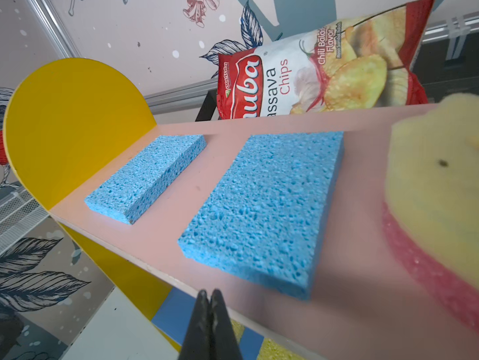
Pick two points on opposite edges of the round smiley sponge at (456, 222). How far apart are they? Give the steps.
Actual size ≈ 9.8 cm
Edge pixels: (456, 94), (456, 317)
Size in pixels = 317 − 94 = 223 px
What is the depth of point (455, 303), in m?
0.080
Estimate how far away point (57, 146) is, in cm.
27.4
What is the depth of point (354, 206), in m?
0.132
